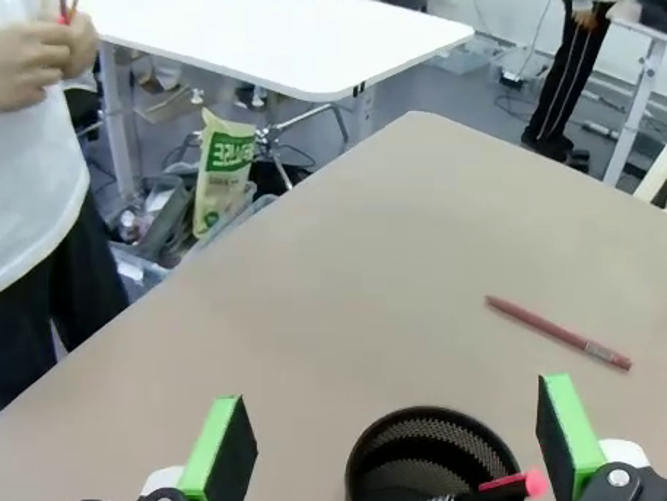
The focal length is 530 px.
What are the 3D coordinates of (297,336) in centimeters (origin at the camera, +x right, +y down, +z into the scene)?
(-2.9, 6.7, 41.0)

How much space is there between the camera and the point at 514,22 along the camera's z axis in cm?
353.8

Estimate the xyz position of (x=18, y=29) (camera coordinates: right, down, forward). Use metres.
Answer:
(-0.276, -0.187, 0.373)

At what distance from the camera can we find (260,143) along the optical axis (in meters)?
2.13

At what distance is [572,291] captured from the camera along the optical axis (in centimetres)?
46.9

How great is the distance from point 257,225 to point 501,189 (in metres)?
0.28

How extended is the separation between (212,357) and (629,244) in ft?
1.51

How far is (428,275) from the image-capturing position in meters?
0.47

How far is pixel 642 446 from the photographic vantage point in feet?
1.11

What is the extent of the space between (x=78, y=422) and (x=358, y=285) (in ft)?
0.84

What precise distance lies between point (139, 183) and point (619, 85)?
129.37 inches

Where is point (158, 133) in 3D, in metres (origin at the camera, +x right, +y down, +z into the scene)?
(-0.867, -0.568, 2.471)

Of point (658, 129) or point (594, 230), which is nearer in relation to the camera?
point (594, 230)

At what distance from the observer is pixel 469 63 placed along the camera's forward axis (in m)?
3.47

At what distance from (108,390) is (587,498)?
34.9cm

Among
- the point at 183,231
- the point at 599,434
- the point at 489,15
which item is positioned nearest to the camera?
the point at 599,434

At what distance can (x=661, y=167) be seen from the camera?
3.178 ft

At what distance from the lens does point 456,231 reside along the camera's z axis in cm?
52.5

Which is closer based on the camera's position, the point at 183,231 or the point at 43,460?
the point at 43,460

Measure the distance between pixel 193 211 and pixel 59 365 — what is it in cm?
140.9

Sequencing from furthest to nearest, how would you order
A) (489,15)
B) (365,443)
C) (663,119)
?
(489,15) → (663,119) → (365,443)

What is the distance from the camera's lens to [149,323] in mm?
408

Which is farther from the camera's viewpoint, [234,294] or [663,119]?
[663,119]
